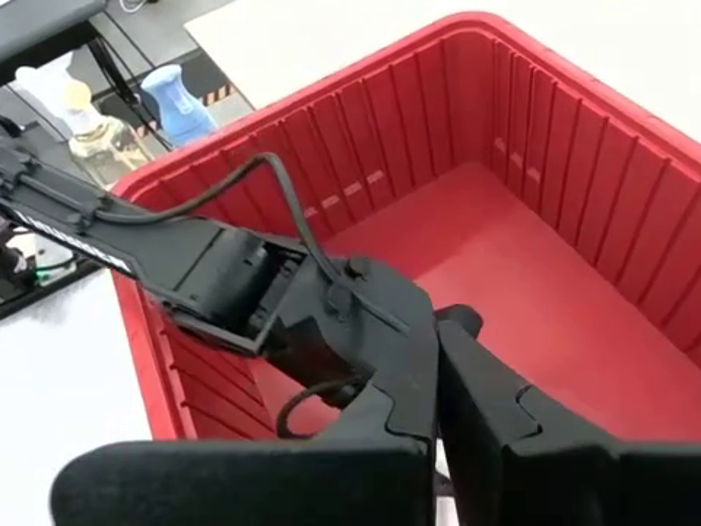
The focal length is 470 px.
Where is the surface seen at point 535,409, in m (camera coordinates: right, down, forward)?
(0.026, 0.020, 0.064)

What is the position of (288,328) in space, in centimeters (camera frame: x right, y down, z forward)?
(-3.3, 3.5, 25.8)

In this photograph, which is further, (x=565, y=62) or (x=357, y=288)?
(x=565, y=62)

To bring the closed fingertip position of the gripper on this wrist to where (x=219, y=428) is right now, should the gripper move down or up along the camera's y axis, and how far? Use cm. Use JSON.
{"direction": "down", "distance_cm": 10.5}

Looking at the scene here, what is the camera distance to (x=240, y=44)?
0.97 m

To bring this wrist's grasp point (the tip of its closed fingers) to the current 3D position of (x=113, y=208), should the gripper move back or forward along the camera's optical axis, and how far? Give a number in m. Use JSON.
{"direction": "forward", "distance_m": 0.210}

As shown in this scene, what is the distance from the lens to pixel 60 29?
91.7 cm

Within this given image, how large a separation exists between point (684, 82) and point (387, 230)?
1.535 ft

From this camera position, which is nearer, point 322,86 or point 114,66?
point 322,86

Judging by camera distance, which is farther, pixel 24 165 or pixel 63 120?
pixel 63 120

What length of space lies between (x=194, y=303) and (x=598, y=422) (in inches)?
14.05

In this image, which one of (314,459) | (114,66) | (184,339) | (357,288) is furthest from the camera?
(114,66)

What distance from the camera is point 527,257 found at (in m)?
0.52

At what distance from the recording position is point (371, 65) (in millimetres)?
478

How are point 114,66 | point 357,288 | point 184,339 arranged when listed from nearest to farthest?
point 357,288 < point 184,339 < point 114,66

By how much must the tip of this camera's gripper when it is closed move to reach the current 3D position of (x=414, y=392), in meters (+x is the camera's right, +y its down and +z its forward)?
(-0.009, 0.000, -0.038)

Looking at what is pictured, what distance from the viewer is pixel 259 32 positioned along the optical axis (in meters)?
0.99

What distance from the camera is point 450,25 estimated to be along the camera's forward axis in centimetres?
48.3

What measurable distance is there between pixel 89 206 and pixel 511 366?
0.38 metres

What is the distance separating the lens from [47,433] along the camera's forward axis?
579 millimetres

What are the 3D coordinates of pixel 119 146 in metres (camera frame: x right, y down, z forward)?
(-0.257, -0.130, 0.547)

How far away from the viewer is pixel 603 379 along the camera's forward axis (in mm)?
424

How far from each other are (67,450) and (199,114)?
0.41 meters

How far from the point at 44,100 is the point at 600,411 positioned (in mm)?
619

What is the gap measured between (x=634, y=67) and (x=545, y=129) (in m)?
0.34

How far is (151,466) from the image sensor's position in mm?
37

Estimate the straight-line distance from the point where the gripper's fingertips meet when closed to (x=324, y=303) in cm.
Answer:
14.8
